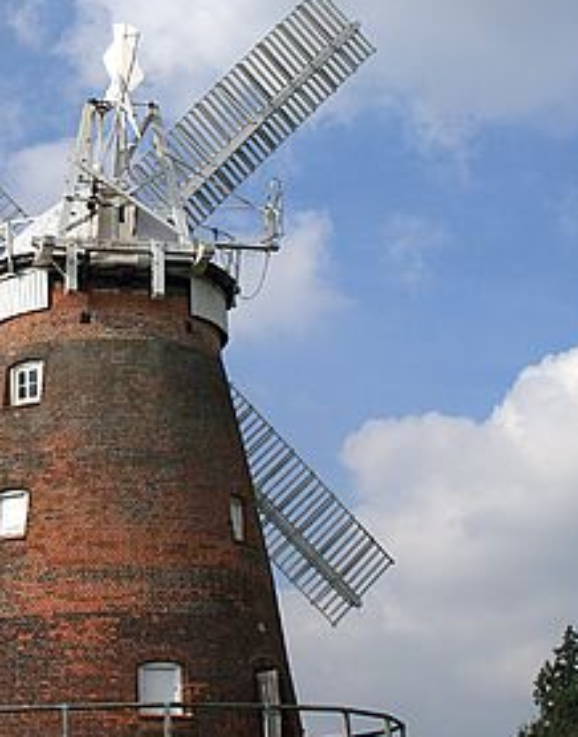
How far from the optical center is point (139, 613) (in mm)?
23045

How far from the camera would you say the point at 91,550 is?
2328 centimetres

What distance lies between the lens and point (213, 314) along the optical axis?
25.6 metres

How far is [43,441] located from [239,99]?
262 inches

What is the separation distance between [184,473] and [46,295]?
3042 mm

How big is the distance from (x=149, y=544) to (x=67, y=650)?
1637mm

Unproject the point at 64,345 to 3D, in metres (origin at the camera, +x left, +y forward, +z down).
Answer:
(2.91, 24.47, -0.29)

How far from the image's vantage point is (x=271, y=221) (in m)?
26.1

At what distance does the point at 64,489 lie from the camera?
23.6 m

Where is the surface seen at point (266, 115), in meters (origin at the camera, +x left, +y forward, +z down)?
(0.33, 27.85, -3.75)

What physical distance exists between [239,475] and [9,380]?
328 centimetres

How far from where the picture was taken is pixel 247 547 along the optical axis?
24.5 meters

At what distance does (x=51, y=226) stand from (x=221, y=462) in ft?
12.9

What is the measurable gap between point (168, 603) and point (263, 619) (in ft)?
5.35

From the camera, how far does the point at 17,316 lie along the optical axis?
25.0 meters

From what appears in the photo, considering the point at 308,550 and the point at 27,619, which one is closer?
the point at 27,619

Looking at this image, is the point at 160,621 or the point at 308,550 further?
the point at 308,550

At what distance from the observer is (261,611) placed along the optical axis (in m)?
24.3

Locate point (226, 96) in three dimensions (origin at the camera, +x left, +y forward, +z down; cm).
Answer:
(92, 2779, -402)

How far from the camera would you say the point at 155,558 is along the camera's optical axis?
23.3 meters
